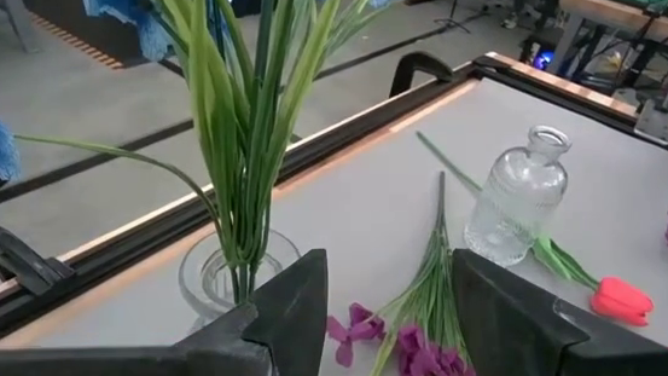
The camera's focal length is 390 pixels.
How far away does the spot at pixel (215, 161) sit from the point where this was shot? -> Around 5.3 inches
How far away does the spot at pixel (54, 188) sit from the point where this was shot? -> Around 64.4 inches
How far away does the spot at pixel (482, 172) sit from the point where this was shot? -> Around 19.2 inches
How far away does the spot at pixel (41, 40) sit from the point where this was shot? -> Around 104.6 inches
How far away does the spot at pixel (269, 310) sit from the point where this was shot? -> Around 2.8 inches
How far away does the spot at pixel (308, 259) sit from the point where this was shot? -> Around 3.9 inches
